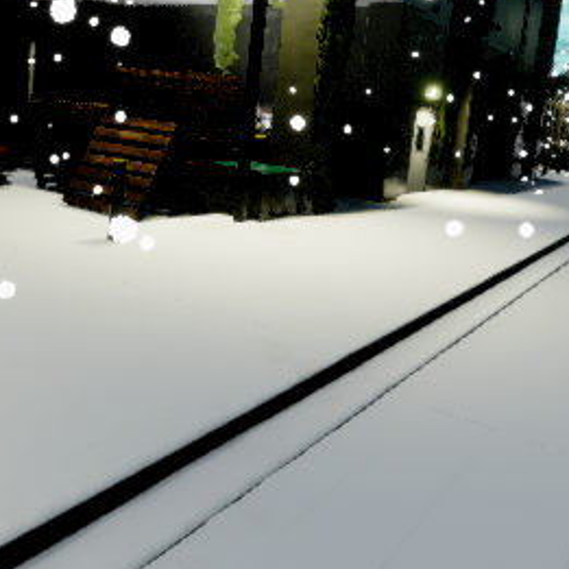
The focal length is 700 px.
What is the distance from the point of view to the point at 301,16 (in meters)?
13.4

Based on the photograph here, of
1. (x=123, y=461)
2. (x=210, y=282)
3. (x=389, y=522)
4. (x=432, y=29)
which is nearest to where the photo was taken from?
(x=123, y=461)

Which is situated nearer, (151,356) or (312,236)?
(151,356)

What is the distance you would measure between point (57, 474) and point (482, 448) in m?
3.23

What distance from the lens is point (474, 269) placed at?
35.3 feet

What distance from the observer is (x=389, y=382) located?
21.5 feet

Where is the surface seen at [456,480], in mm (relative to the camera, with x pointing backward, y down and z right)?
(-5113, 1325, 1187)

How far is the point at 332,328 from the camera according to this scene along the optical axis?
7276 mm

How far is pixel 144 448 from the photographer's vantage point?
174 inches

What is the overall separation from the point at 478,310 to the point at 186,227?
4965 millimetres

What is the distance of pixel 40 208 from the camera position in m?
12.8

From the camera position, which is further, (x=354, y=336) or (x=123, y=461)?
(x=354, y=336)

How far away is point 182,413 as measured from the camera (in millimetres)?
4914

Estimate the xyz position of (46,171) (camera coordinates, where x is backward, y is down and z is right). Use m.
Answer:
(-14.78, -2.50, -5.17)

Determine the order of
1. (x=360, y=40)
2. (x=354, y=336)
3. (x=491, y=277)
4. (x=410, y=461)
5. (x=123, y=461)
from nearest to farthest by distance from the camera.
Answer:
1. (x=123, y=461)
2. (x=410, y=461)
3. (x=354, y=336)
4. (x=491, y=277)
5. (x=360, y=40)

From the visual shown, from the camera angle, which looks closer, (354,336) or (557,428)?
(557,428)

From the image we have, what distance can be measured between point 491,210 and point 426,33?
17.2ft

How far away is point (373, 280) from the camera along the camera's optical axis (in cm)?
948

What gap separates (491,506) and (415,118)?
16.0 metres

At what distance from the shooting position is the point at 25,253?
29.0 ft

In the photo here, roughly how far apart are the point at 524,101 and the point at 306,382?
88.0 ft

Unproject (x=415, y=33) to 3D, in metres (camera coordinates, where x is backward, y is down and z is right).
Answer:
(-17.14, -6.40, 3.31)

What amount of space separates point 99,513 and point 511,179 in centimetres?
2823
